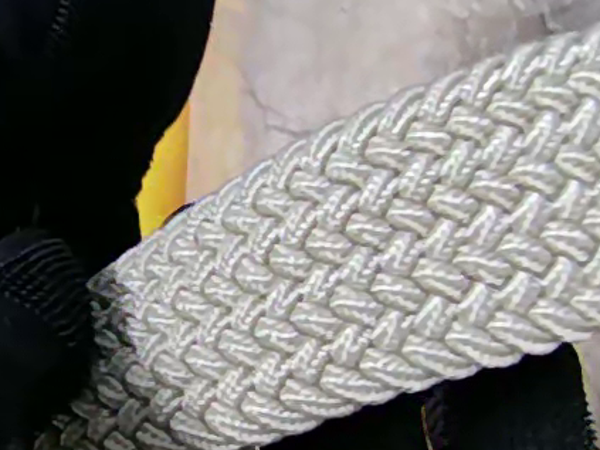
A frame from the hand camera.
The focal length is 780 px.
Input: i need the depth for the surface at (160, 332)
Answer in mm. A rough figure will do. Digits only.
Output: 89
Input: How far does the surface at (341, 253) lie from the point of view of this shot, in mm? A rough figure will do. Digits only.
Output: 89
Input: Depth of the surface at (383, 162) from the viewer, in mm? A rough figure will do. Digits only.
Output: 91
